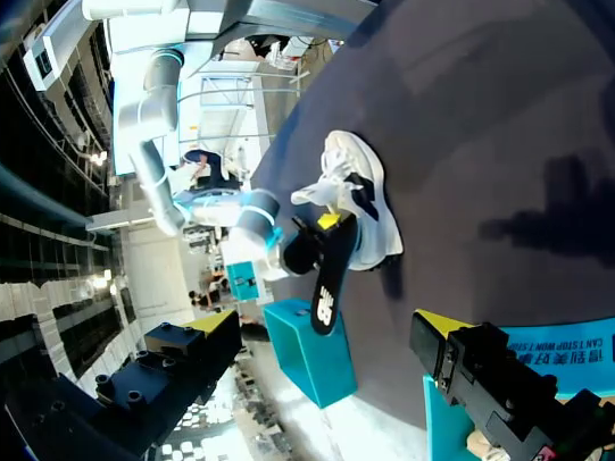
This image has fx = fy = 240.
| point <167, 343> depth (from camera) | 66 millimetres |
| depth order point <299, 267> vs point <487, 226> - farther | point <299, 267> |
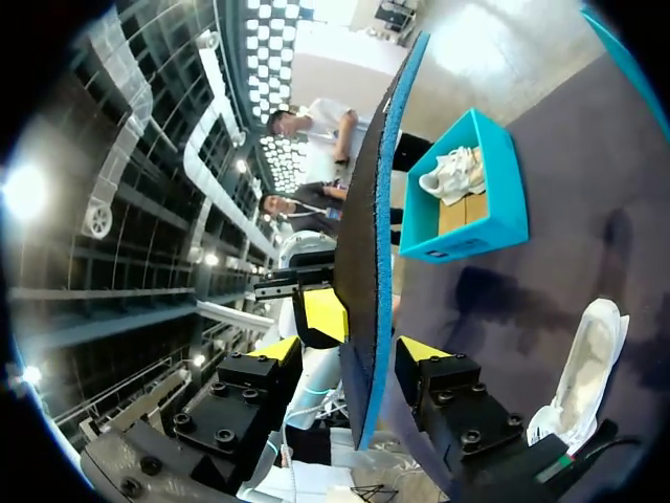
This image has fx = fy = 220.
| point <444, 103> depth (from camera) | 2216 millimetres |
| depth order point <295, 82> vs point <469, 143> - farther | point <295, 82> |
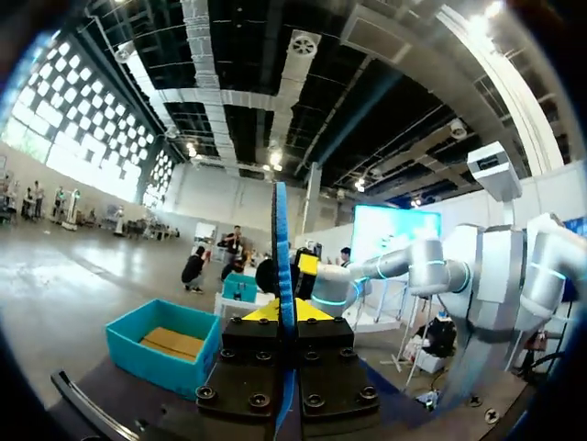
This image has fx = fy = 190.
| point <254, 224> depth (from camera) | 7472 millimetres |
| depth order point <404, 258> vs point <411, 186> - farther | point <411, 186> |
